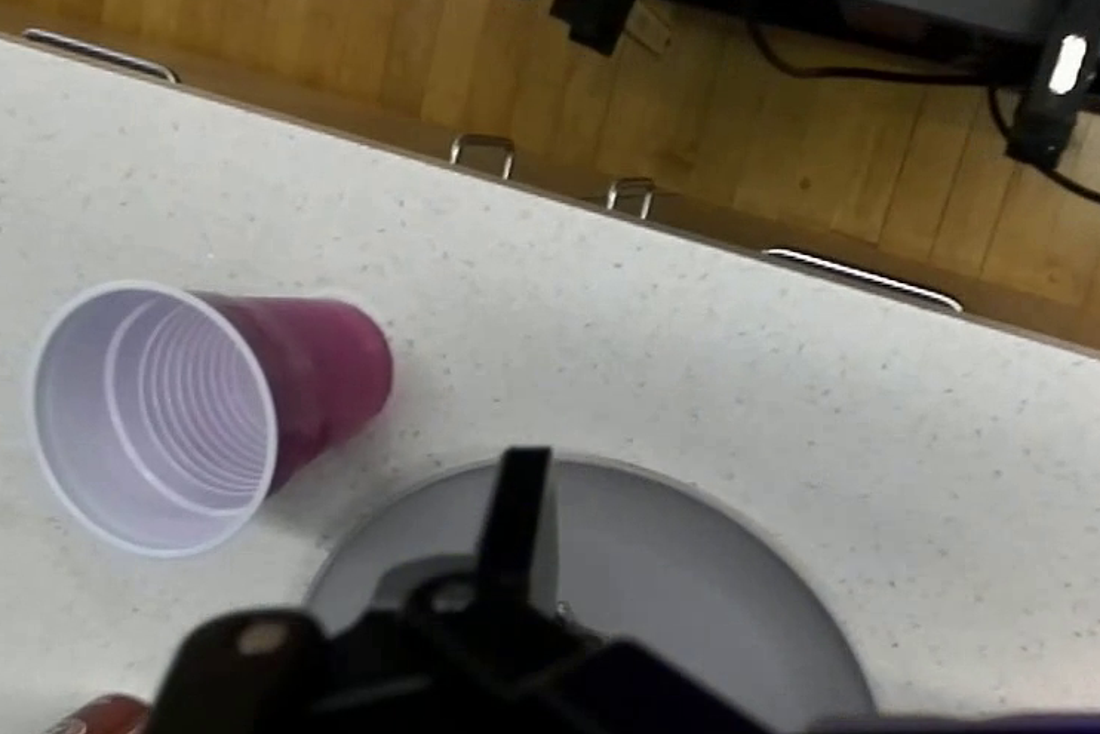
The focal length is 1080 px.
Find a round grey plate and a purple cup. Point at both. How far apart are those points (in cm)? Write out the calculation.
Round grey plate: pixel (675, 580), depth ≈ 43.8 cm
Purple cup: pixel (194, 387), depth ≈ 42.1 cm
Offset in the image plane ≈ 20.3 cm
Depth offset = 43.8 - 42.1 = 1.7 cm
Distance = √(offset in the image plane² + depth offset²) = √(20.3² + 1.7²) = 20.4 cm
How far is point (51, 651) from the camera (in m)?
0.52
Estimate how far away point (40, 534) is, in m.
0.51
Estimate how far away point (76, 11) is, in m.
1.45
